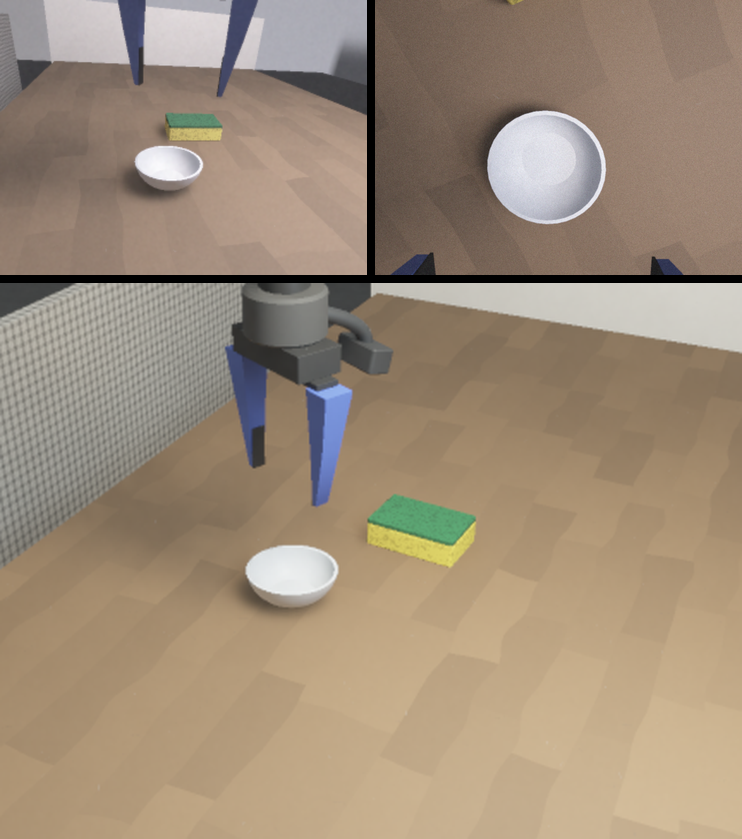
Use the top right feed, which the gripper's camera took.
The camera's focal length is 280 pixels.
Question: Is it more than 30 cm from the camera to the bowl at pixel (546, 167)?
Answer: no

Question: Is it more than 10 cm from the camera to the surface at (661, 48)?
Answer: yes

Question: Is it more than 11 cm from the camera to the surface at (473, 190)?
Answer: yes

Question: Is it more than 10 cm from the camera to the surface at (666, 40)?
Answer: yes

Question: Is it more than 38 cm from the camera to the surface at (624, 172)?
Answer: no

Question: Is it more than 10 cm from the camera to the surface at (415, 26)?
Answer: yes

